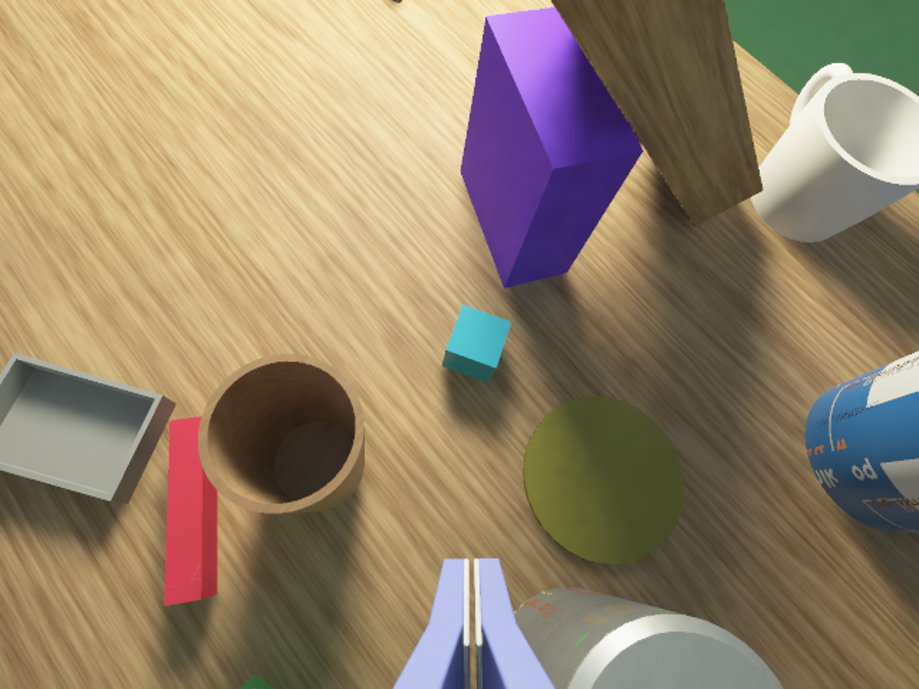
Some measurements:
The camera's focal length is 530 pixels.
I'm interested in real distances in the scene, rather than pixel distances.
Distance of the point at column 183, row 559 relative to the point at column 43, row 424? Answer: 103 mm
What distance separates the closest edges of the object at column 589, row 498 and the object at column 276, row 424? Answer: 81 mm
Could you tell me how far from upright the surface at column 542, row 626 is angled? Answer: 0°
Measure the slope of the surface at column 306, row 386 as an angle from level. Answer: 87°
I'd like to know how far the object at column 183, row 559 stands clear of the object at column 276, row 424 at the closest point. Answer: 24 mm
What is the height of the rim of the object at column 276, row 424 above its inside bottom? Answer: 81 mm
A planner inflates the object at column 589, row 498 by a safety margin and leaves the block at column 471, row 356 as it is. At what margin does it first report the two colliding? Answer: 35 mm
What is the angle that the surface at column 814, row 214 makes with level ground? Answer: 84°
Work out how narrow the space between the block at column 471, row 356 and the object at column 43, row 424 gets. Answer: 137 mm
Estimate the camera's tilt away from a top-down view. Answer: 21°
